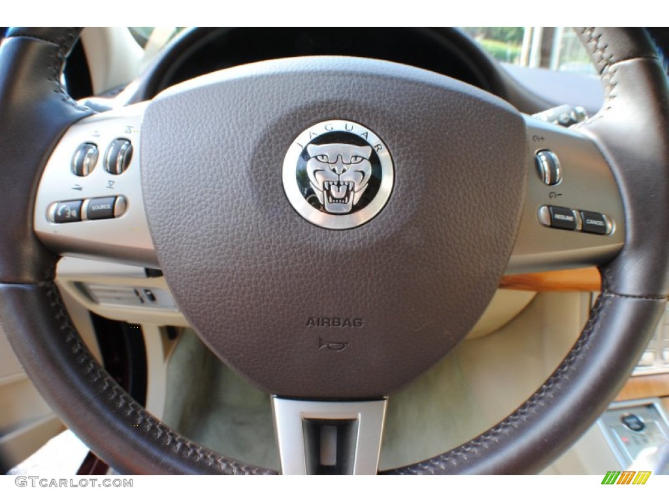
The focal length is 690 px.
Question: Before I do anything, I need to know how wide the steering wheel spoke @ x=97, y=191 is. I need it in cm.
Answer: Something like 5.8 centimetres.

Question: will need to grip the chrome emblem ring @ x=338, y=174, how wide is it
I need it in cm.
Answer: About 5.7 centimetres, judging by the image.

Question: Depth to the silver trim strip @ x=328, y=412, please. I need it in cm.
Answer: It's roughly 38.2 centimetres from the lens.

